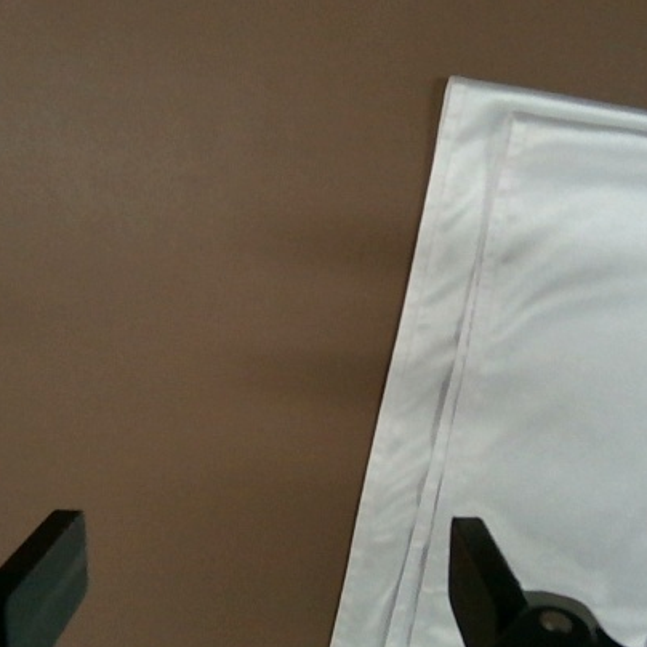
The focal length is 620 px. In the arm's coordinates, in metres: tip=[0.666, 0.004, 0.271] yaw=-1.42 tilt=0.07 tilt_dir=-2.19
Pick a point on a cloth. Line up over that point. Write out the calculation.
Cloth: pixel (599, 391)
Spot straight below the gripper: (273, 347)
Gap right in the picture: about 0.238 m
Gap up in the picture: about -0.039 m
Picture right, in the arm's axes = (cos(yaw), sin(yaw)) = (cos(-1.42), sin(-1.42)) = (0.150, -0.989)
Picture up, in the arm's axes = (-sin(yaw), cos(yaw)) = (0.989, 0.150)
Move = gap right * picture right + gap up * picture up = 0.238 * (0.150, -0.989) + (-0.039) * (0.989, 0.150) = (-0.003, -0.241) m
Target = tip + move = (0.666, 0.004) + (-0.003, -0.241) = (0.663, -0.237) m
Distance to move = sqrt((-0.003)^2 + (-0.241)^2) = 0.241 m
Already lined up (within 0.02 m)? 0.241 >= 0.02, so no
